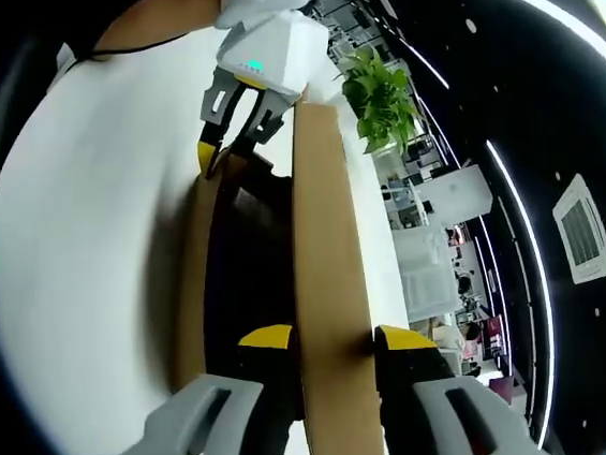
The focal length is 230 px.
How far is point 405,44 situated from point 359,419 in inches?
259.99

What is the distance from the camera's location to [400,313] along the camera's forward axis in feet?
2.57

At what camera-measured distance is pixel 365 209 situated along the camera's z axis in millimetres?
797

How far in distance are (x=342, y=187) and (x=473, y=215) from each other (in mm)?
5693

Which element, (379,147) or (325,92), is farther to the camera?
(325,92)

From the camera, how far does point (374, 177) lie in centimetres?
111.1

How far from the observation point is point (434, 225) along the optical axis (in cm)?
99.5

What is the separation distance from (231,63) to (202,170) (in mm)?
137

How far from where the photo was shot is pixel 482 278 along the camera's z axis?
12.916 feet

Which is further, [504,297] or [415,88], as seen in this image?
[415,88]

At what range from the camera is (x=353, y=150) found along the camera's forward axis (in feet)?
3.08

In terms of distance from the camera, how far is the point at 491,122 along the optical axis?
2.61 metres

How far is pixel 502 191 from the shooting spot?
3182 millimetres

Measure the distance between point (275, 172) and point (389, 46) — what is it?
254.72 inches

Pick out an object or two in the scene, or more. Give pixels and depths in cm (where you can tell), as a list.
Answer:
- white table [75,243]
- potted green plant [382,92]: 55.0 cm

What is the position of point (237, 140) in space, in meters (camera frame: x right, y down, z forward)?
(-0.068, -0.089, 0.213)

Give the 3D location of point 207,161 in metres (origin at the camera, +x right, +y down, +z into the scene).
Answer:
(-0.103, -0.069, 0.219)

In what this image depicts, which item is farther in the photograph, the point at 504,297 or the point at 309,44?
the point at 504,297
